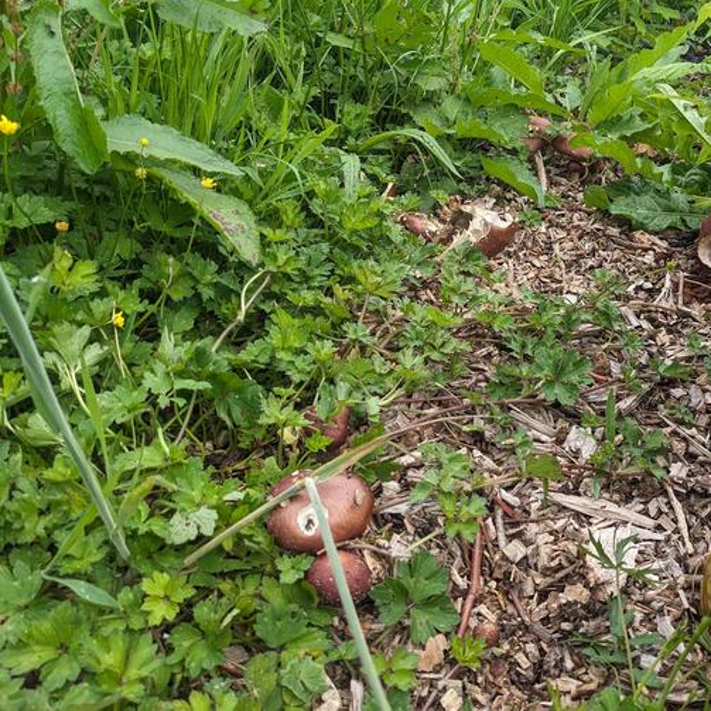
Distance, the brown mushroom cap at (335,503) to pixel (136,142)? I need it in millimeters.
260

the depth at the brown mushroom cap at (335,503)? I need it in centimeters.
72.2

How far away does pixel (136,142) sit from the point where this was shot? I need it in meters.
0.784

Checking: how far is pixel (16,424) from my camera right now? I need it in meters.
0.715

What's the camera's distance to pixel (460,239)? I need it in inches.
38.0

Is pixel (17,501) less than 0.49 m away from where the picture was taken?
No

